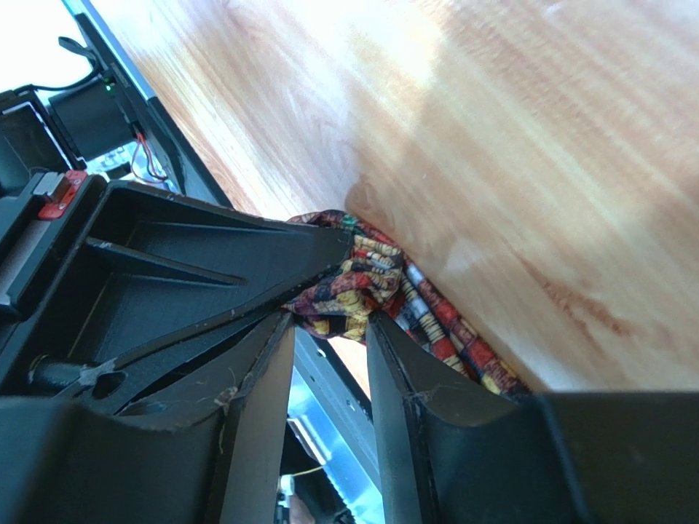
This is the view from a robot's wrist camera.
the fabric at (x=378, y=282) offset left or right	right 16 millimeters
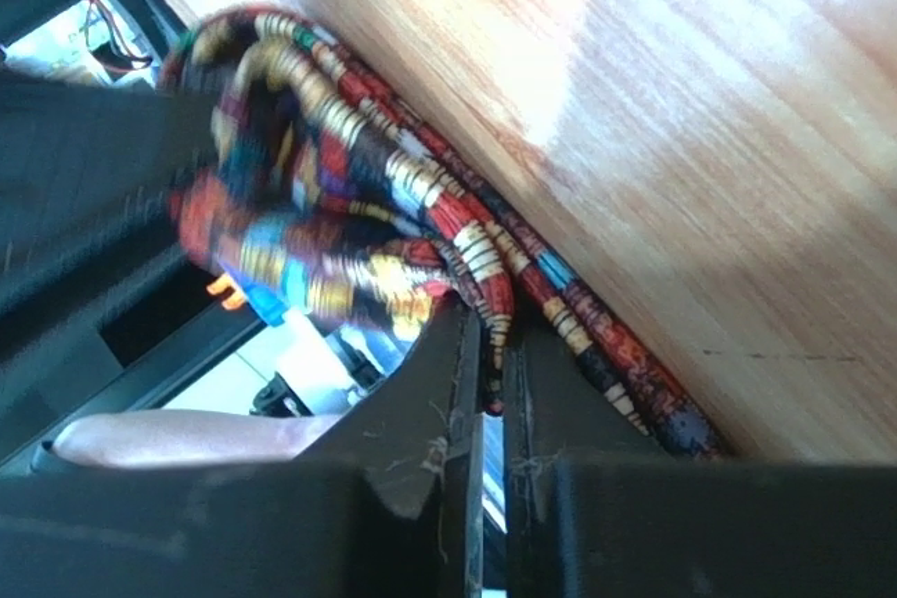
the fabric at (x=337, y=209) offset left or right	left 28 millimeters
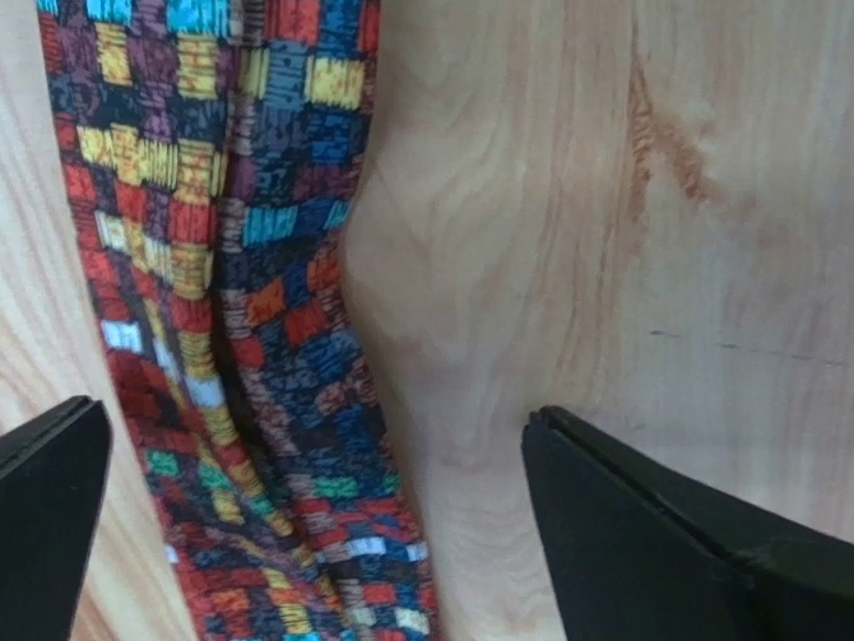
the fabric at (x=162, y=21) offset left or right	left 20 millimeters
